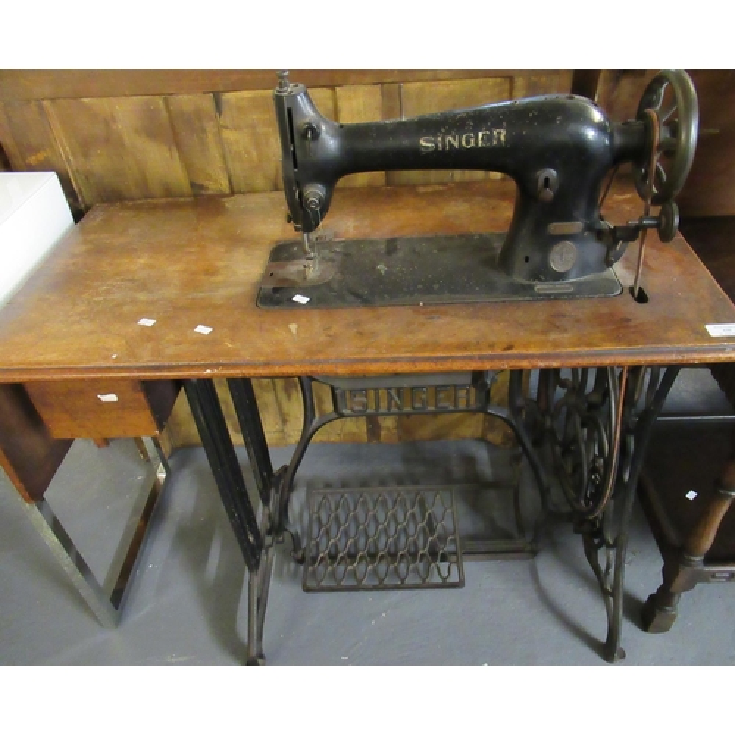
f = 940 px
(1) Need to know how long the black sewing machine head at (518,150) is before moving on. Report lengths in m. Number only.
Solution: 0.43
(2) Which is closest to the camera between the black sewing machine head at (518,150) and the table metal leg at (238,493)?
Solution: black sewing machine head
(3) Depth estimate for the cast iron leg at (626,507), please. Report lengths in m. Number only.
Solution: 1.21
